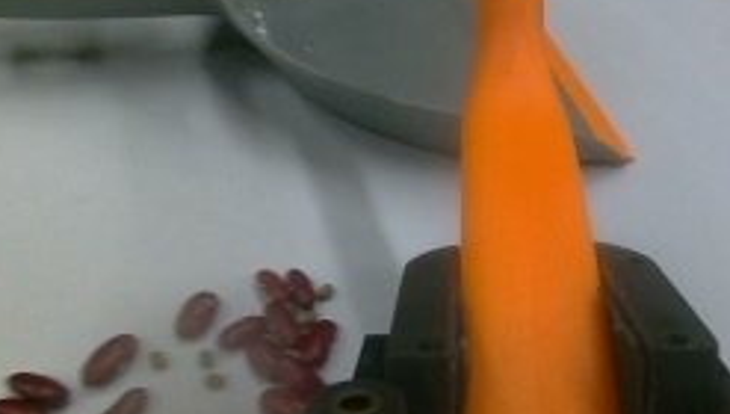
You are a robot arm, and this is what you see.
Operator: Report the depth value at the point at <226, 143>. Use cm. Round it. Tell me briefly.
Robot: About 24cm from the camera.
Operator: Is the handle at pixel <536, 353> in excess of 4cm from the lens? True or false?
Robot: true
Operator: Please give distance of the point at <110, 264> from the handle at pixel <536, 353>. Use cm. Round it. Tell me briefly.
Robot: They're about 15cm apart.
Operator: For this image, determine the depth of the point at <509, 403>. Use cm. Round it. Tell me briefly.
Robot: It's about 8cm away.
